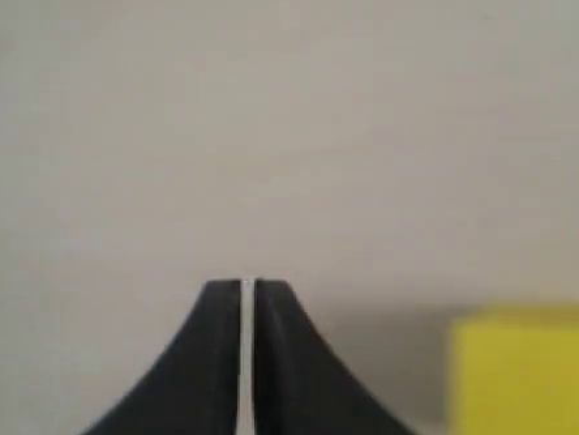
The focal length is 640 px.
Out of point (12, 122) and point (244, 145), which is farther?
point (12, 122)

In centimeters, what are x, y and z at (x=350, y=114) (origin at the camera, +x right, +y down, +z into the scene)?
(3.1, -5.3, 32.7)

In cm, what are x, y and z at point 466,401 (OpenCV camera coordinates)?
(6.1, 6.3, 23.8)

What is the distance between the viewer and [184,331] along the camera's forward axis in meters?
0.097

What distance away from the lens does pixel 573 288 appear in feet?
0.922

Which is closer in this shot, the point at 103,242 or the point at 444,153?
the point at 444,153

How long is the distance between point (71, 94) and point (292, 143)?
0.177 m

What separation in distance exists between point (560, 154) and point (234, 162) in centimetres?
16.5

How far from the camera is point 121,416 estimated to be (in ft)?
0.246

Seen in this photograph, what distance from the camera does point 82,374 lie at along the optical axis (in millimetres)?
417

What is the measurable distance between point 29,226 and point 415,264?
27.4 centimetres

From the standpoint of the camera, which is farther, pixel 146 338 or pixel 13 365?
pixel 13 365

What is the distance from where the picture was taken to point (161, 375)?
84 millimetres

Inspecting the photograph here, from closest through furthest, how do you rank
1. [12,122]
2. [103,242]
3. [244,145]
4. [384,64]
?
[384,64] → [244,145] → [103,242] → [12,122]

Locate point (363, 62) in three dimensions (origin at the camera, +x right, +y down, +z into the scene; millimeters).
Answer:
(38, -79, 324)

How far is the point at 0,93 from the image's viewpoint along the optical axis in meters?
0.460

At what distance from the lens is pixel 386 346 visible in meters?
0.319

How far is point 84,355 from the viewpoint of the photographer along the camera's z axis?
1.363 feet

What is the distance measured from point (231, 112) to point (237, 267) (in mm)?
87

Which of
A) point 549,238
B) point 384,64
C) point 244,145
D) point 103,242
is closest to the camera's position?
point 549,238

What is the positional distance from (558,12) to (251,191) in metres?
0.172

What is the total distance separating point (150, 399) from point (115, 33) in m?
0.371

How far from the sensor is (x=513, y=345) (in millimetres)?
229
